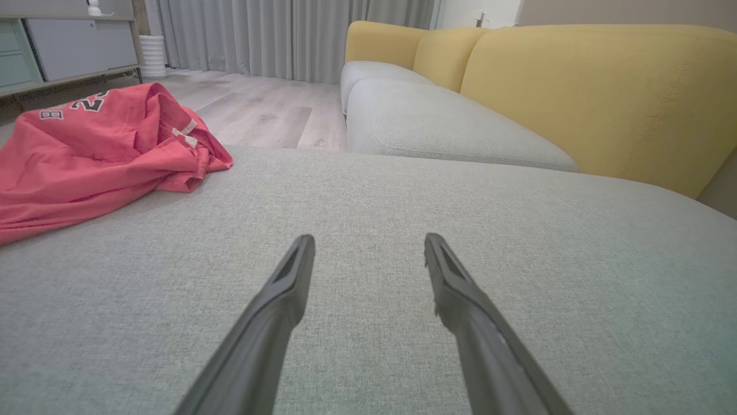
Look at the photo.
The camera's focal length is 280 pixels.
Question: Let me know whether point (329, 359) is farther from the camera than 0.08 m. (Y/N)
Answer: Y.

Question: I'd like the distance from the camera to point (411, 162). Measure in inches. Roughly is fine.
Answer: 17 in.

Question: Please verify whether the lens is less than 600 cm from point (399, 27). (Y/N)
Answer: Y.

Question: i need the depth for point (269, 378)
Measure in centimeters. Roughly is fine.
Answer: 7 cm.

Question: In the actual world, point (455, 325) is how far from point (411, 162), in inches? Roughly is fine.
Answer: 15 in.

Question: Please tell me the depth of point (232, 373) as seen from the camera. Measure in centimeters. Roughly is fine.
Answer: 6 cm.

